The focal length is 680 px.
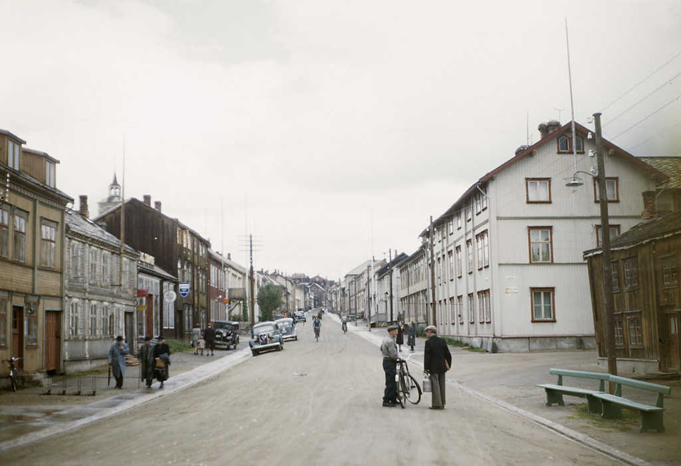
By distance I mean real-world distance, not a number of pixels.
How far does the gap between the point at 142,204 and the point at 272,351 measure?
18.6 meters

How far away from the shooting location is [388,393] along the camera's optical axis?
15.1 meters

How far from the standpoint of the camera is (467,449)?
32.1ft

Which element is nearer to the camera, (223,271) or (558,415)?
(558,415)

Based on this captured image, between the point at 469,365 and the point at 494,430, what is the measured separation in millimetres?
17211

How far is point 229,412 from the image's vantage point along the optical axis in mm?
14453

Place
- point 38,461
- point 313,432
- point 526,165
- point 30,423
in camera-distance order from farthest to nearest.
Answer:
point 526,165 → point 30,423 → point 313,432 → point 38,461

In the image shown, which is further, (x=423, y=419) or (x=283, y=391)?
(x=283, y=391)

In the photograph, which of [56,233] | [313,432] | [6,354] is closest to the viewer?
[313,432]

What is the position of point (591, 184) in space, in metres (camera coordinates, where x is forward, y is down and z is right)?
(38.16, -2.70, 14.05)

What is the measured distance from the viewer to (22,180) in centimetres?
2319

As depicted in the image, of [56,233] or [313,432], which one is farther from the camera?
[56,233]

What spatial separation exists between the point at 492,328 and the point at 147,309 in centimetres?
2223

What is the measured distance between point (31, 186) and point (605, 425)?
20.2 meters

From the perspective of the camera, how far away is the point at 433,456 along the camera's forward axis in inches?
364

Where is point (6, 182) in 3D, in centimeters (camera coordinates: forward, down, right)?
(2231, -164, -1092)

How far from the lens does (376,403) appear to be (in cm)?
1582

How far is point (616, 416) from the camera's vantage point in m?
13.2

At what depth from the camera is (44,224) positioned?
25.6 m

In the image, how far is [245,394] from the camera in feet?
59.9

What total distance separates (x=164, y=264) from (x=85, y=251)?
2308 centimetres

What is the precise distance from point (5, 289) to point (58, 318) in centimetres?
529

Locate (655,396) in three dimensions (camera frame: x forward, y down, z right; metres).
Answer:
(15.91, 3.81, 7.35)
